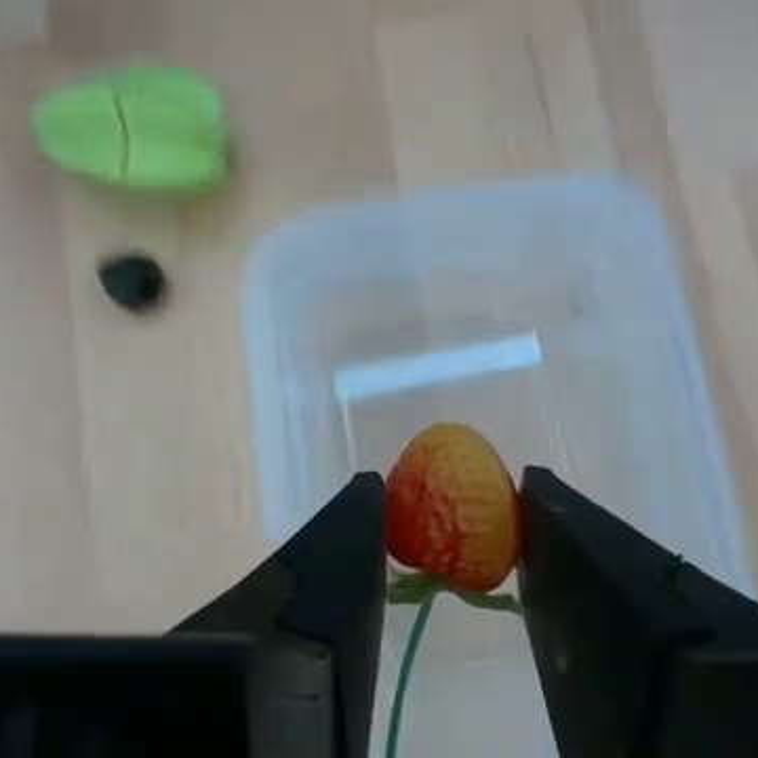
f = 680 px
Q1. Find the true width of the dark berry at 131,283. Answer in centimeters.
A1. Maybe 2.3 centimeters.

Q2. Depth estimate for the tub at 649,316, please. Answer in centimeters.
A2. It's roughly 26.6 centimeters from the lens.

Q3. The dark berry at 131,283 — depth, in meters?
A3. Roughly 0.257 meters.

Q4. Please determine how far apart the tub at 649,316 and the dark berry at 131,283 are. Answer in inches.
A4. 7.9 inches or so.

